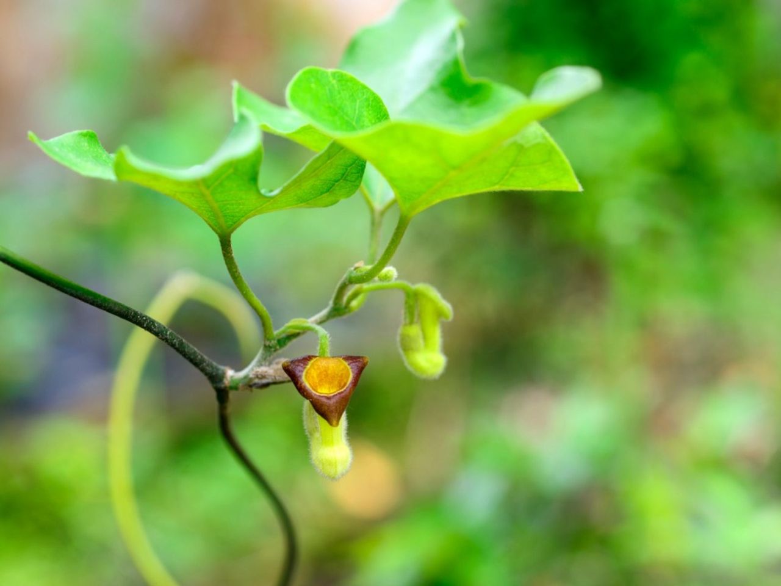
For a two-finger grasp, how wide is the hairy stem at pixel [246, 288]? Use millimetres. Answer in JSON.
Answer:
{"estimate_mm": 3}
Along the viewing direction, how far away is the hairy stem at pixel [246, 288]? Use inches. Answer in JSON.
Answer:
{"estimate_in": 9.2}
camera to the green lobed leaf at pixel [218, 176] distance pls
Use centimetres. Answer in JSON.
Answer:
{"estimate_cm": 21.3}
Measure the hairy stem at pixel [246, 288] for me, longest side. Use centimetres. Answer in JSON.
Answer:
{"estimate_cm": 2.6}
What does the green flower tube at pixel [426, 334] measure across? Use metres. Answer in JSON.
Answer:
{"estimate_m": 0.011}
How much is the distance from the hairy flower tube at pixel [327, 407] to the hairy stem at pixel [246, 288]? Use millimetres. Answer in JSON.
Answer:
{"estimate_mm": 32}
